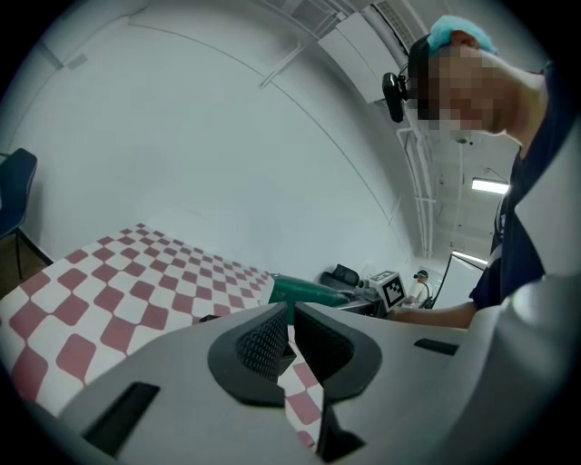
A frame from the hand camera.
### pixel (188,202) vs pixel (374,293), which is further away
pixel (188,202)

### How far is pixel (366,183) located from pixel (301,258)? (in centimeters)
121.6

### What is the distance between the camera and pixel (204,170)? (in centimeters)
73.5

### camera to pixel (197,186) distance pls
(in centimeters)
73.6

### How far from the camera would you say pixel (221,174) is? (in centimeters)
79.3

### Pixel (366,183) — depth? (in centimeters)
151.2

